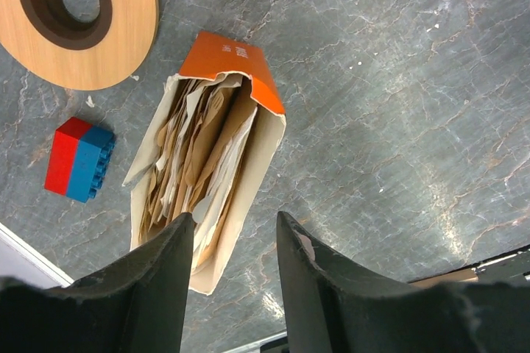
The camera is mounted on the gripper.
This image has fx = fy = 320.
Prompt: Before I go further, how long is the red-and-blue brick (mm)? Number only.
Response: 69

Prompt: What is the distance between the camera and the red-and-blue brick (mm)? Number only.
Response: 262

